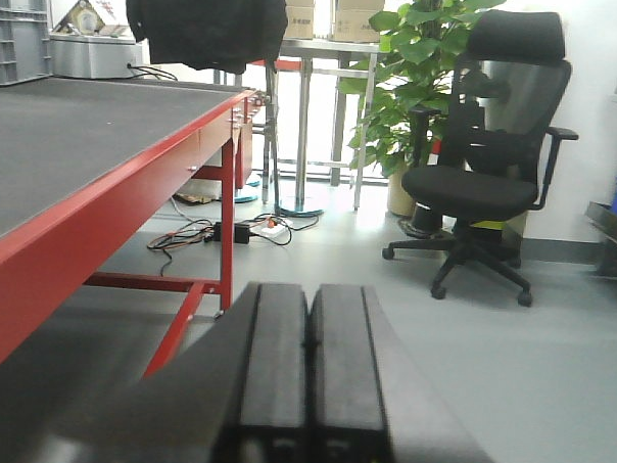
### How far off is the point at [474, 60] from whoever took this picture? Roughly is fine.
The distance from the camera to the point at [474, 60] is 2.3 m.

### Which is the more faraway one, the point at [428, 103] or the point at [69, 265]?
For the point at [428, 103] versus the point at [69, 265], the deeper object is the point at [428, 103].

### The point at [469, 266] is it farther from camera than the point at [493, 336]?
Yes

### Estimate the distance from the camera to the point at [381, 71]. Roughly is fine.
From where the picture was taken, the point at [381, 71] is about 2.6 m away.

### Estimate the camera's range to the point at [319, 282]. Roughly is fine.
The camera is separated from the point at [319, 282] by 2.2 m.

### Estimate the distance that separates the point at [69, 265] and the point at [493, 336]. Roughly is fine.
The actual distance between the point at [69, 265] and the point at [493, 336] is close to 1.6 m.

